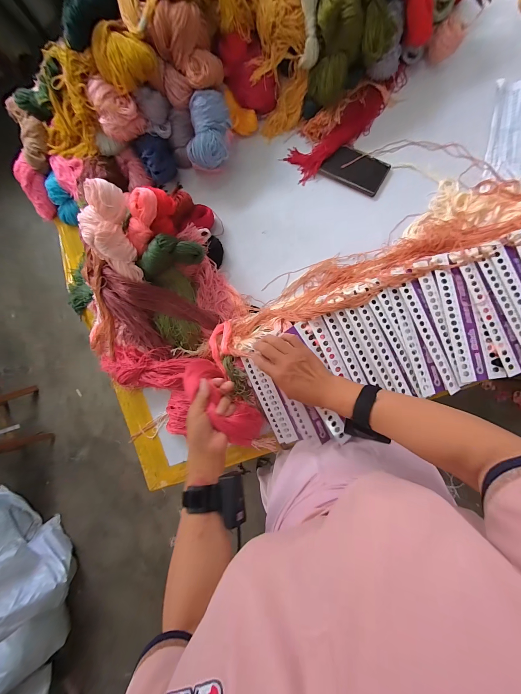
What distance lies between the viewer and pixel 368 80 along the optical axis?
1.829ft

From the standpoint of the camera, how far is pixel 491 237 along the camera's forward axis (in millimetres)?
485

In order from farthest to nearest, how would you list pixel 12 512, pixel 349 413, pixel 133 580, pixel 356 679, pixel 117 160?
pixel 133 580 → pixel 12 512 → pixel 117 160 → pixel 349 413 → pixel 356 679

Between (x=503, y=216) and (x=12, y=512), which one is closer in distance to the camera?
(x=503, y=216)

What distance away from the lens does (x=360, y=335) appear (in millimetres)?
476

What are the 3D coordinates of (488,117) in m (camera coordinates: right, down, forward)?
(0.489, -0.493, 0.550)

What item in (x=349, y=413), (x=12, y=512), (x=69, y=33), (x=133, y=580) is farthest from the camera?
(x=133, y=580)

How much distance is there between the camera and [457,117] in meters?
0.564

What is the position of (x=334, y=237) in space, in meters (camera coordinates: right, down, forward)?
(0.179, -0.266, 0.619)

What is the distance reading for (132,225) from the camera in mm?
504

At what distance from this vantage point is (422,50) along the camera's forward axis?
0.557m

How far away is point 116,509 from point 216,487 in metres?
1.622

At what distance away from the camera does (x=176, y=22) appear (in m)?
0.465

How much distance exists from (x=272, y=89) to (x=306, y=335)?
57.7cm

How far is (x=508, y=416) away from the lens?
1115mm

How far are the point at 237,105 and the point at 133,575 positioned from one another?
2425 mm

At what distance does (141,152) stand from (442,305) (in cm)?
73.8

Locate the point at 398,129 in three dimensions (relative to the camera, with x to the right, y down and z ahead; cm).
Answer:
(31.5, -49.9, 58.6)

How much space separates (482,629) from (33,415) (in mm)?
2002

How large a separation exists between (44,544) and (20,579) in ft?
0.741

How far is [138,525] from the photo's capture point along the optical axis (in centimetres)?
158.8

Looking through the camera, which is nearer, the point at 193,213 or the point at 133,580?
the point at 193,213

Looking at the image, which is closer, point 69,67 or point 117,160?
point 69,67
